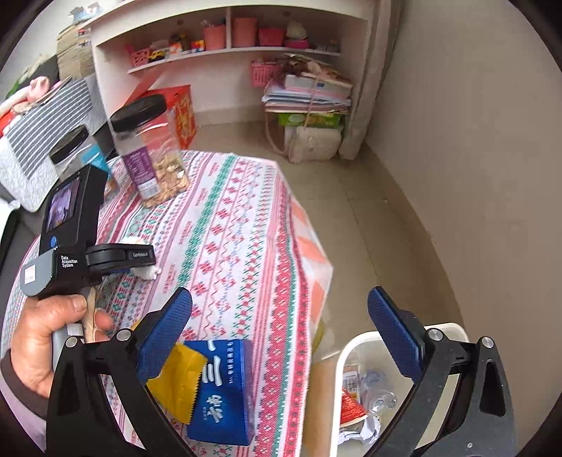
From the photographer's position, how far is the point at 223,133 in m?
1.020

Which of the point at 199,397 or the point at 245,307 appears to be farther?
the point at 245,307

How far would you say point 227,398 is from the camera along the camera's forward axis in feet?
0.453

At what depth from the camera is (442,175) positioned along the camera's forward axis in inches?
18.40

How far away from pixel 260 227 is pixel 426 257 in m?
0.533

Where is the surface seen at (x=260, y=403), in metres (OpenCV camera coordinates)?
(-0.021, 0.175, 0.166)

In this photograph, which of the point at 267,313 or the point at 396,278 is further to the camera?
the point at 396,278

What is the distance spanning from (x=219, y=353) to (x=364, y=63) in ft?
2.836

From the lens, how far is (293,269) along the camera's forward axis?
277 mm

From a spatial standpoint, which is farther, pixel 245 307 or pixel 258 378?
pixel 245 307

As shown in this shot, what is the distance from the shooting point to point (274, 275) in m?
0.262

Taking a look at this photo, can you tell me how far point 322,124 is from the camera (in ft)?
2.457

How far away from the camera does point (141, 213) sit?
0.312 m

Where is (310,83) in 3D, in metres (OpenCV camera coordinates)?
(0.105, -0.520, 0.638)

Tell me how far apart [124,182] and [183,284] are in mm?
292

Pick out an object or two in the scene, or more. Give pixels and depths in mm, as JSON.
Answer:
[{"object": "bin", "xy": [355, 346], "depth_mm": 197}]

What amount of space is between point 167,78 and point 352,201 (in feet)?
3.548

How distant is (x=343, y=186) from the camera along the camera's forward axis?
0.787 meters
